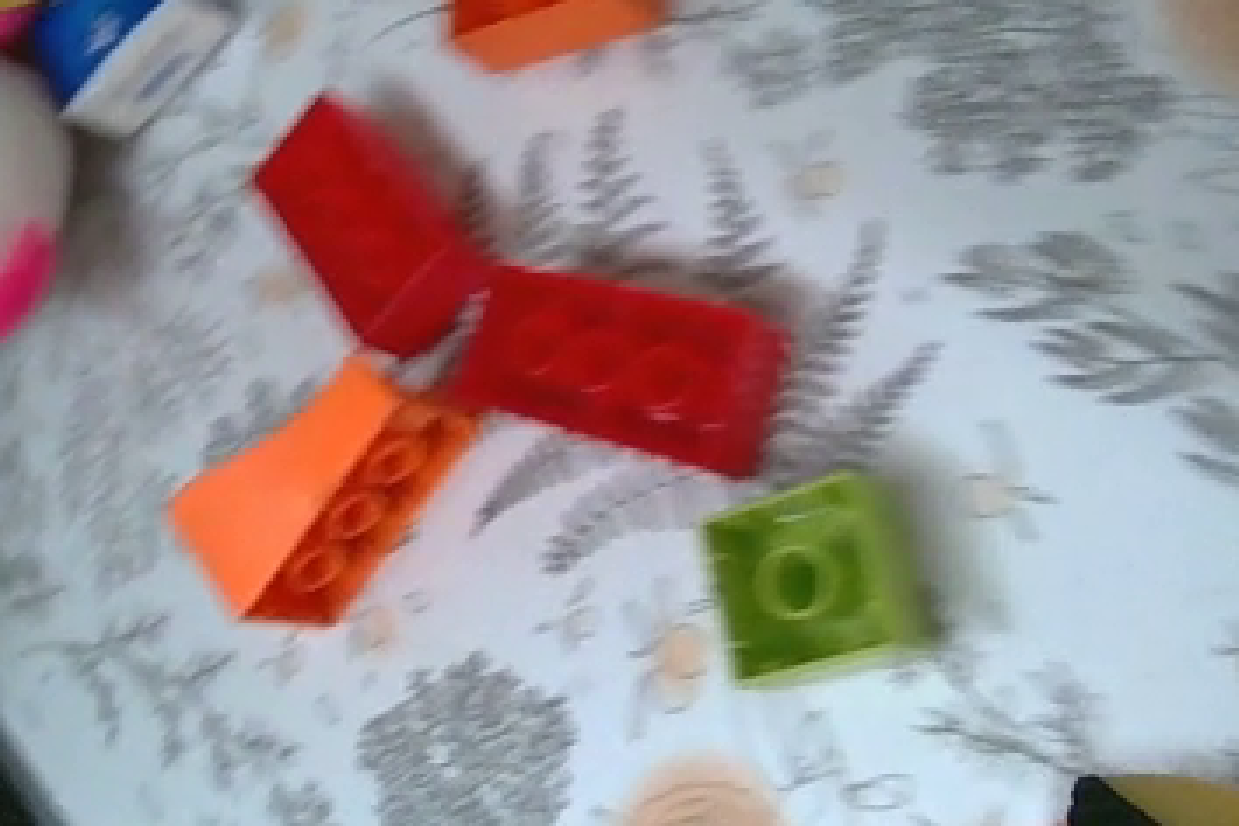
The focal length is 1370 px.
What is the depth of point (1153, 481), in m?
0.233
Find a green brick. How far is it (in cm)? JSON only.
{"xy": [810, 575], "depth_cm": 24.4}
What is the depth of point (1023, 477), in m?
0.245
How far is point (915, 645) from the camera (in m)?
0.236
